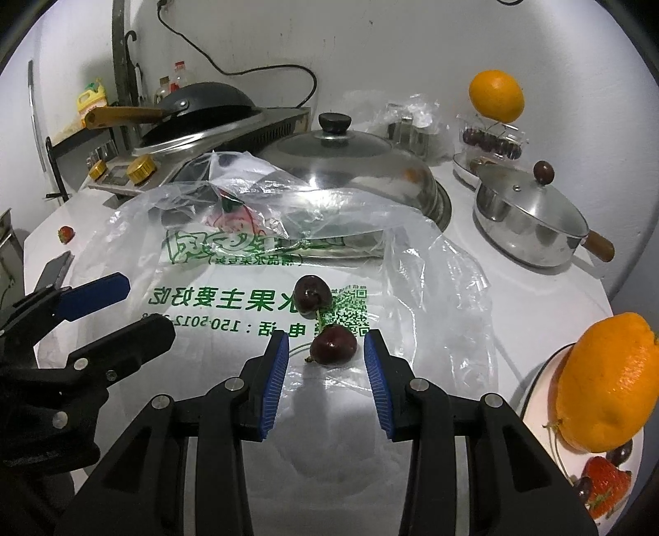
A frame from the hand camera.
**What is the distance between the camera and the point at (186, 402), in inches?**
Close to 2.7 in.

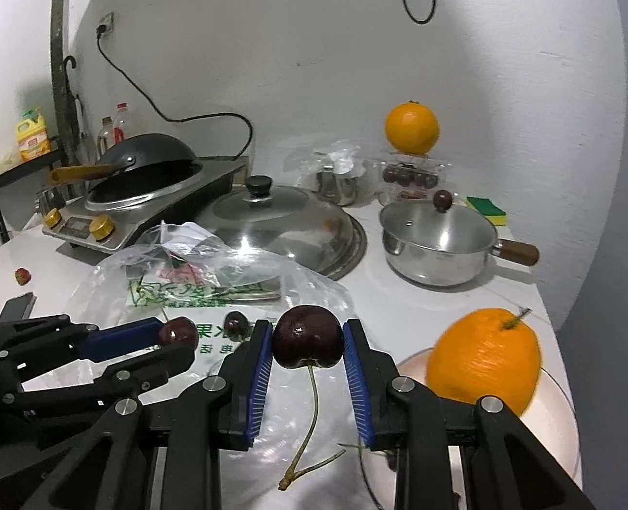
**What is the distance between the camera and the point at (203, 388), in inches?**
Close to 2.9 in.

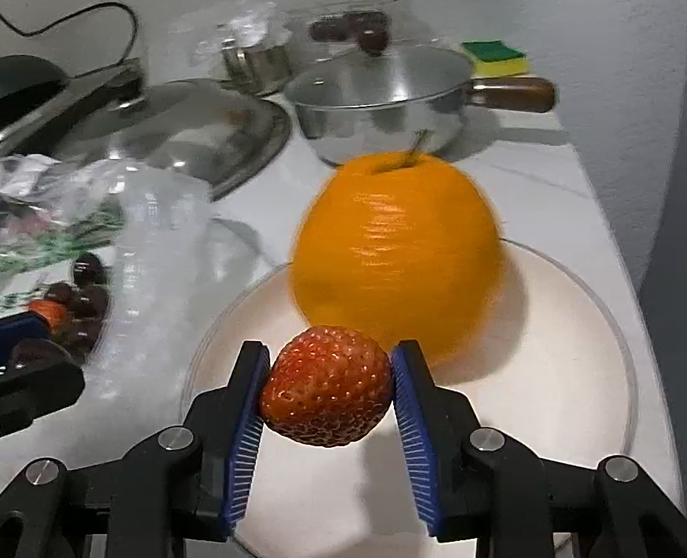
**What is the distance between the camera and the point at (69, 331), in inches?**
Close to 10.0 in.

